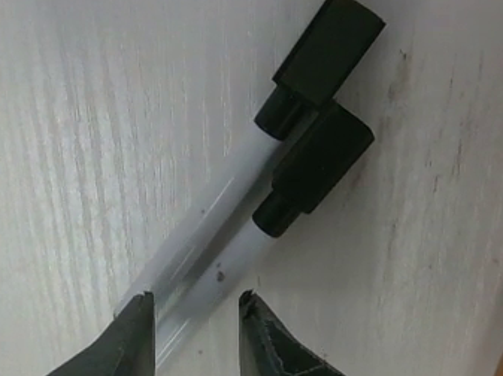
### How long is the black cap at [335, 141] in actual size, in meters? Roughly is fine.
0.03

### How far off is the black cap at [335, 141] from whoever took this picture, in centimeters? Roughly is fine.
13

